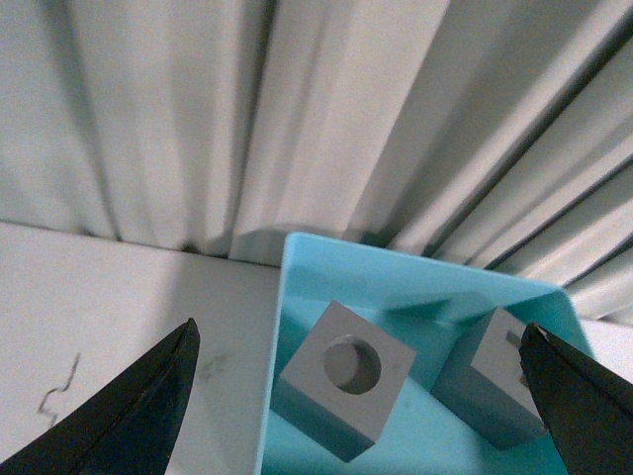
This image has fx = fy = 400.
Question: Swiping on a touchscreen showing this image from the round-recess cube at (308,397) straight over to the square-recess cube at (490,391), would the swipe go right or left?
(A) right
(B) left
Answer: (A)

Question: To centre the square-recess cube at (490,391) in a zoomed-in view, which direction should the image itself be dragged, right or left?
(A) left
(B) right
Answer: (A)

